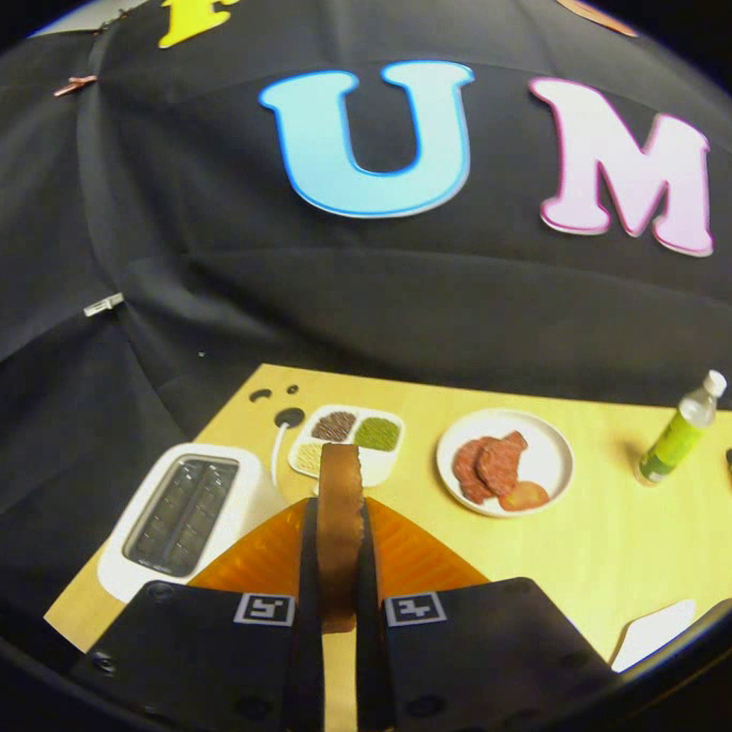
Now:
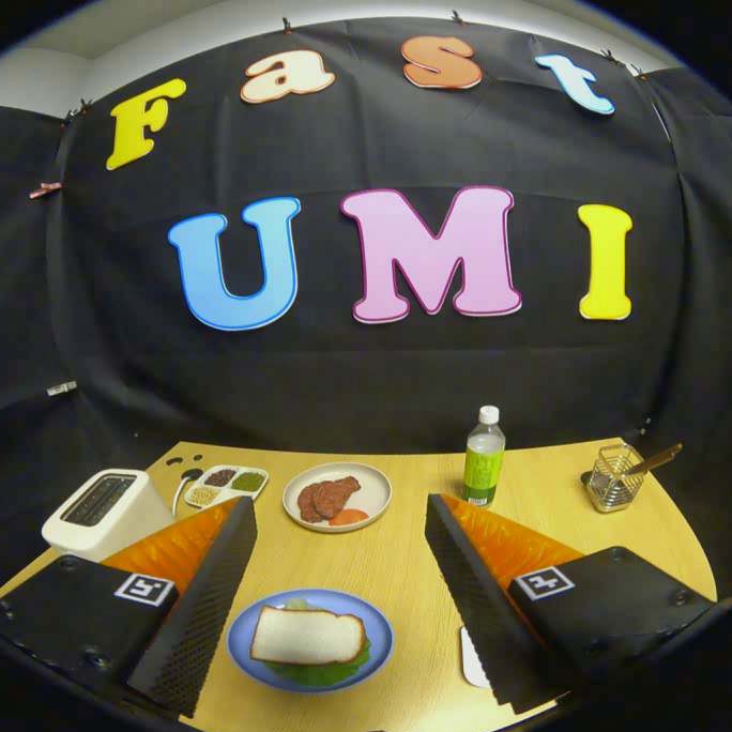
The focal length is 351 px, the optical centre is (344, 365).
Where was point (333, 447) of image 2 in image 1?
[477, 382]
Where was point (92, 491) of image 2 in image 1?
[167, 486]
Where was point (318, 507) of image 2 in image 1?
[483, 478]
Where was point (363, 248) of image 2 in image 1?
[561, 138]
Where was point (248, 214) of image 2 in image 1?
[392, 73]
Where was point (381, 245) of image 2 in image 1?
[582, 141]
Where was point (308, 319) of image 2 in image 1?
[474, 215]
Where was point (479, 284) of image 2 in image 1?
[681, 215]
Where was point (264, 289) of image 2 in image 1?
[417, 165]
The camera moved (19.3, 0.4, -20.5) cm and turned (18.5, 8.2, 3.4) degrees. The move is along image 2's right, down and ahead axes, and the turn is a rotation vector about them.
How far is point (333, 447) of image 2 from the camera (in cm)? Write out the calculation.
Same point in image 1: (477, 382)
Lens distortion: too large to triangulate
Estimated depth ~ 83.1 cm
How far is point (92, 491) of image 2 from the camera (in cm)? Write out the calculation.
Same point in image 1: (167, 486)
Lens distortion: too large to triangulate
Estimated depth ~ 40.4 cm
